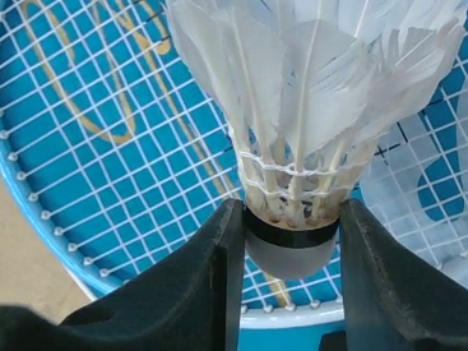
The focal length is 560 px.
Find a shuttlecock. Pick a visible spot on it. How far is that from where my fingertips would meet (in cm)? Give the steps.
Where the fingertips would meet: pixel (292, 208), depth ≈ 15.0 cm
Shuttlecock: pixel (316, 44), depth ≈ 11.0 cm
Ahead = object depth - fingertip depth = 11.0 - 15.0 = -4.0 cm
Right of the fingertips ≈ 0.5 cm
Down from the fingertips ≈ -3.6 cm
Distance = sqrt(ahead^2 + right^2 + down^2) = sqrt((-4.0)^2 + 0.5^2 + (-3.6)^2) = 5.4 cm
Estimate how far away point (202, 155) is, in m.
0.208
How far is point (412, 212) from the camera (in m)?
0.196
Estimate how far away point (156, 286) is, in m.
0.087
